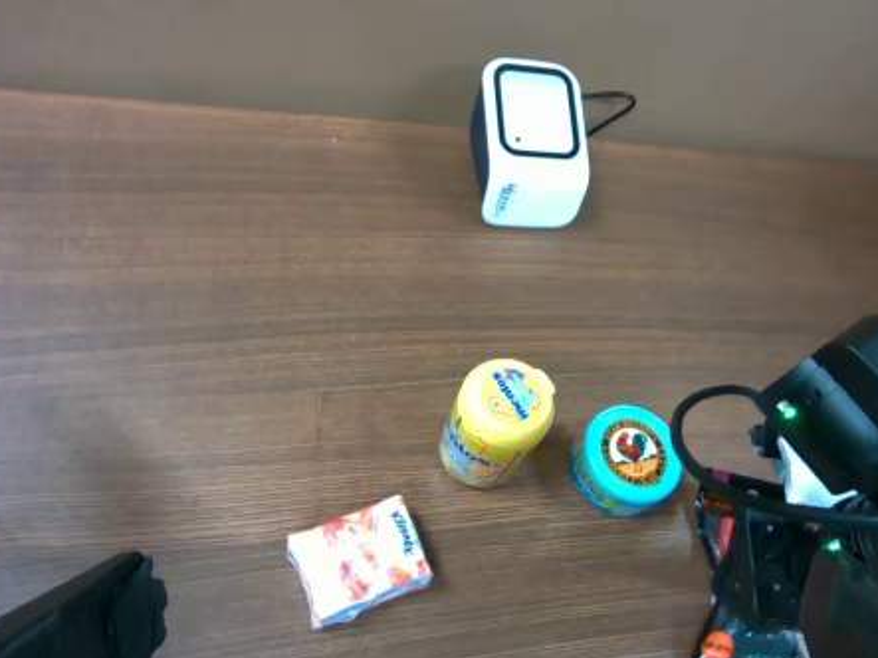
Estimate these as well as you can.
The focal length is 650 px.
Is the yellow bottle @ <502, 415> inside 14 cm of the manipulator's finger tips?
Nope
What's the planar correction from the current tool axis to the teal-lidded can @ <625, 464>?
9.6 cm right; 18.4 cm down
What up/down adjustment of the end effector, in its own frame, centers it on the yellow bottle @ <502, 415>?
11.8 cm down
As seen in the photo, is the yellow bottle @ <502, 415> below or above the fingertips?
Above
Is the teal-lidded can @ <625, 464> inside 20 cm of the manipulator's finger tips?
Nope
